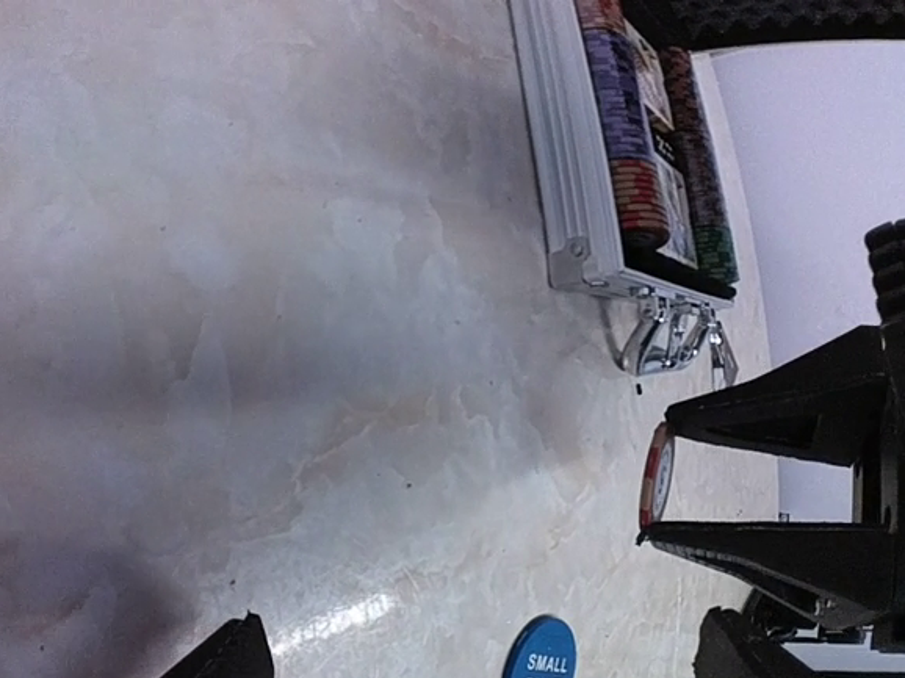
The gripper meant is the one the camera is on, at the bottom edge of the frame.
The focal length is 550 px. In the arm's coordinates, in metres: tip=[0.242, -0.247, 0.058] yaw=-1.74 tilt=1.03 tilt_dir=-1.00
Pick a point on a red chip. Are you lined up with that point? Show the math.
Red chip: pixel (656, 472)
Spot straight below the gripper: (316, 604)
Error right in the image ≈ 0.090 m
Error up in the image ≈ 0.031 m
Image right, in the arm's axes = (cos(yaw), sin(yaw)) = (cos(-1.74), sin(-1.74)) = (-0.168, -0.986)
Image up, in the arm's axes = (-sin(yaw), cos(yaw)) = (0.986, -0.168)
Move = error right · image right + error up · image up = 0.090 · (-0.168, -0.986) + 0.031 · (0.986, -0.168) = (0.015, -0.094) m
Target = tip + move = (0.242, -0.247) + (0.015, -0.094) = (0.257, -0.341) m
Distance to move = √(0.015² + (-0.094)²) = 0.095 m
Lined up (within 0.02 m)? 0.095 ≥ 0.02, so no
